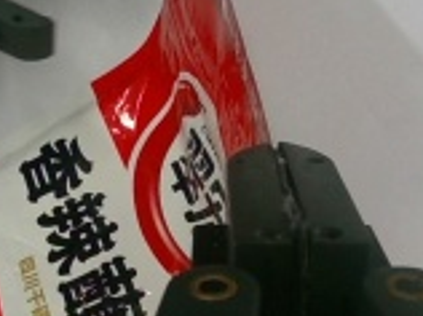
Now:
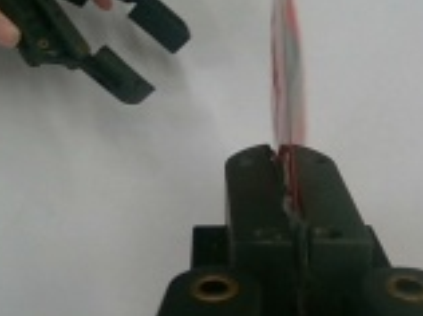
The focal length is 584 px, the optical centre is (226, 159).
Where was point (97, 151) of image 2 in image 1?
[63, 87]
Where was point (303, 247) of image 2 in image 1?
on the gripper
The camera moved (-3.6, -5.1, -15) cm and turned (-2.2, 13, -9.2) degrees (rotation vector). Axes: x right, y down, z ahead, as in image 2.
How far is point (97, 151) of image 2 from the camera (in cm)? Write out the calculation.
Same point in image 1: (63, 87)
Lens distortion: small
Corrected for the turn = (63, 87) rotated by (2.2, -13, 9.2) degrees = (-76, 17)
Disparity in x = -76 - 97 = -173 px
Pixels from centre = -76 - 226 = -302 px
Depth = (focal length × move right - pixels from centre × move ahead) / disparity = (584 × (-3.6) - (-302) × (-15)) / (-173) = (-2102.4 - 4530) / (-173) = -6632.4 / (-173) = 38.3 cm
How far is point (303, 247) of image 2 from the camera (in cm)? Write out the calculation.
Same point in image 1: it moves with the camera, so can't triangulate
Estimated depth ≈ 8.2 cm
